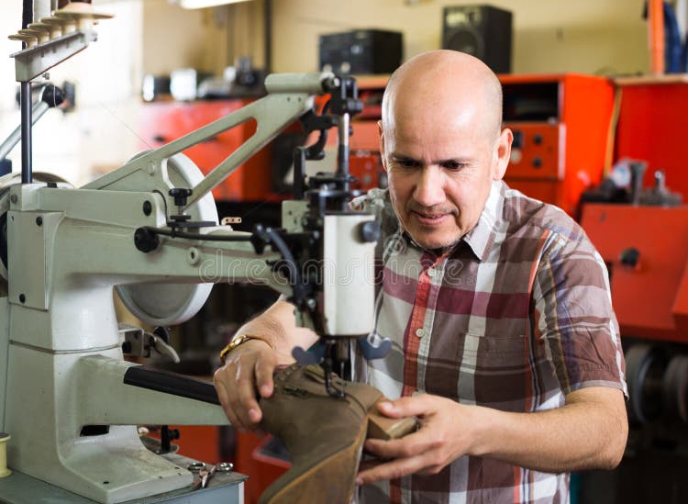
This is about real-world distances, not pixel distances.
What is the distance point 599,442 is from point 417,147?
499 mm

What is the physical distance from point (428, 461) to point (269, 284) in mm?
303

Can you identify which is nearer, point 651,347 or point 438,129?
point 438,129

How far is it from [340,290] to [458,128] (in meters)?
0.41

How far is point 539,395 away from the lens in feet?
4.82

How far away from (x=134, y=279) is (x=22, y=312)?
217 mm

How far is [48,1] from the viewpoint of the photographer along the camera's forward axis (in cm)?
138

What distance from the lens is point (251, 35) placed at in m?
5.84

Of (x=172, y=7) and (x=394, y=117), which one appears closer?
(x=394, y=117)

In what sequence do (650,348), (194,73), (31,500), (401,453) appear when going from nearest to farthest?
(401,453)
(31,500)
(650,348)
(194,73)

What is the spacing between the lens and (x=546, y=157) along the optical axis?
3.39 meters

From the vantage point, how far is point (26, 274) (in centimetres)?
140

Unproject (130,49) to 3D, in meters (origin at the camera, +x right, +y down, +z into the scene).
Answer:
(-1.23, -1.17, 5.18)

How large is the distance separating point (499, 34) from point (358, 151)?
3.65 feet

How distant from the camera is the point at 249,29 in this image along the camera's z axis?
5847 millimetres

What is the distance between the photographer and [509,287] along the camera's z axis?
4.87 ft

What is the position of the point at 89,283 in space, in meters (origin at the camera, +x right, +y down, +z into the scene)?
(-0.39, 0.05, 1.38)

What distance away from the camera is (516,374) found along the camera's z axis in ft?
4.84

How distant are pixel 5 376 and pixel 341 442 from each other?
0.69 meters

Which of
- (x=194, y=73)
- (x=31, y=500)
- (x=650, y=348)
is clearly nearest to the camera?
(x=31, y=500)

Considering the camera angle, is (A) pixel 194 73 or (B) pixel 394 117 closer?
(B) pixel 394 117

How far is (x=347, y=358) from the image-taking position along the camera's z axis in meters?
1.13

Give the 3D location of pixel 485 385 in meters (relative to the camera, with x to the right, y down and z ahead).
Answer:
(0.23, 0.22, 1.48)
